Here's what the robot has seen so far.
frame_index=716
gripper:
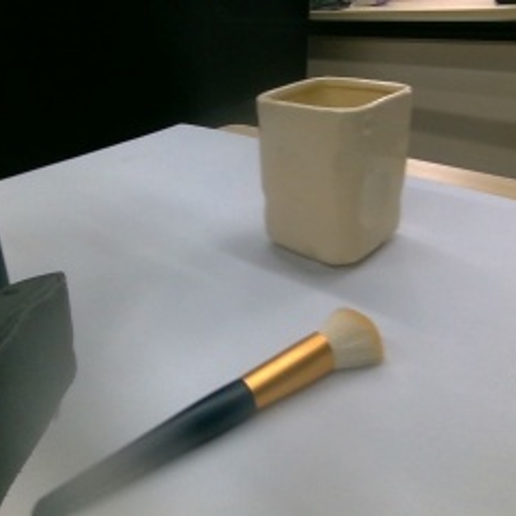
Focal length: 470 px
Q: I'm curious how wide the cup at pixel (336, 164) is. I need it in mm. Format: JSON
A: {"result_mm": 97}
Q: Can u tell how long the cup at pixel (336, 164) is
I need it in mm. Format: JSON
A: {"result_mm": 138}
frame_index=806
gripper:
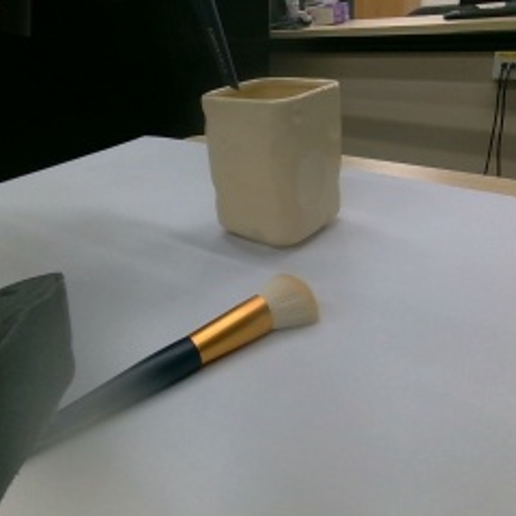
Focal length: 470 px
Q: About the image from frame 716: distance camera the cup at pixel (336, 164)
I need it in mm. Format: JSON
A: {"result_mm": 276}
